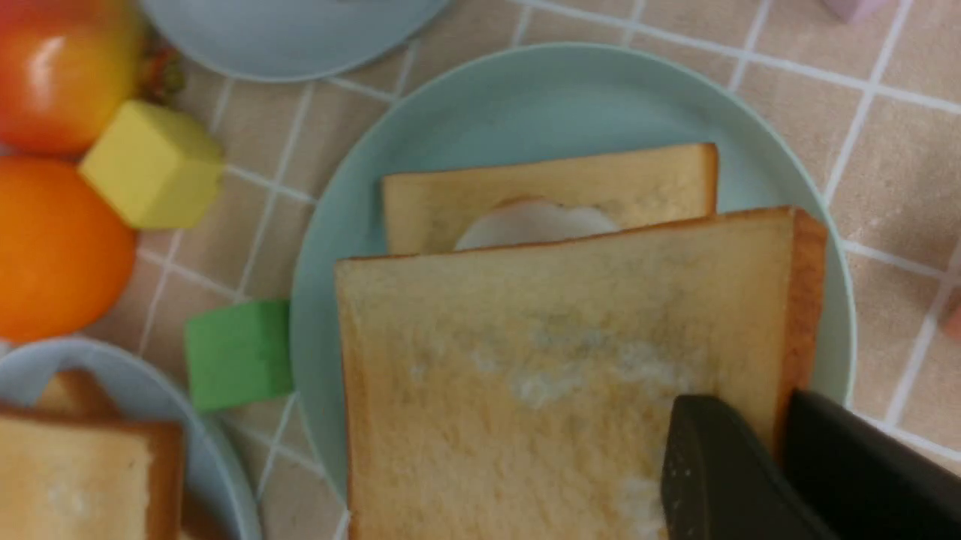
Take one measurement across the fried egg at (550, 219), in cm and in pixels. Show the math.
Real span ≈ 4.3 cm
Opposite edges: (469, 227), (606, 215)
Span in pixels = √((606 - 469)² + (227 - 215)²) = 138 px
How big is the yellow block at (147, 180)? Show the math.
Real span ≈ 5.3 cm
Opposite edges: (122, 216), (192, 118)
Span in pixels = √((192 - 122)² + (216 - 118)²) = 120 px
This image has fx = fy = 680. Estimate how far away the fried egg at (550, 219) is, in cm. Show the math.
Distance = focal length · real span / span in pixels = 680 · 4.3 / 138 = 21.2 cm
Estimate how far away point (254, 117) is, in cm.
30.5
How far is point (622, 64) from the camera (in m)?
0.223
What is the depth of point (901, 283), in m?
0.213
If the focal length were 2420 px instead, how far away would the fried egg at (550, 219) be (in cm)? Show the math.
Distance = focal length · real span / span in pixels = 2420 · 4.3 / 138 = 75.4 cm
